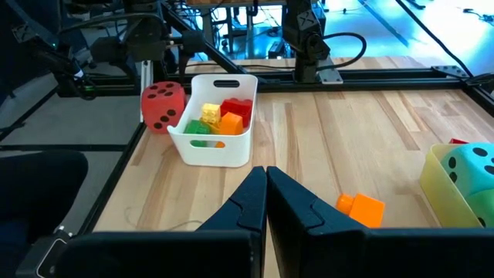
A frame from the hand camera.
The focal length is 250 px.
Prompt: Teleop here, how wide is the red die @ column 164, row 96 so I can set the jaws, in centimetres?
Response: 8.4 cm

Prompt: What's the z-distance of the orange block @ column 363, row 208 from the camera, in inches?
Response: 13.2 in

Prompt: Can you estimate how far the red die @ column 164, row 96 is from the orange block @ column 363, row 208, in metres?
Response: 0.384 m

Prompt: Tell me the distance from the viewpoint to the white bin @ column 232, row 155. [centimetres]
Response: 41.8 cm

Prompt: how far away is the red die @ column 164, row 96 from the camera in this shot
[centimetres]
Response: 47.6 cm

